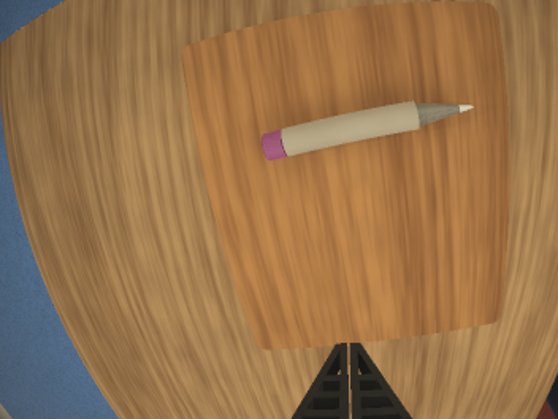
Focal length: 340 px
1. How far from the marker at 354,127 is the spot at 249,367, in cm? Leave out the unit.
24.5
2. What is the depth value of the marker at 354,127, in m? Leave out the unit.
0.197
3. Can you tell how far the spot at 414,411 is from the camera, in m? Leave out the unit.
0.292
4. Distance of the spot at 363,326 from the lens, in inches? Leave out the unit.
10.3
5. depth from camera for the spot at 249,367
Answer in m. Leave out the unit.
0.308
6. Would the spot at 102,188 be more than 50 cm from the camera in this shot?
Nope
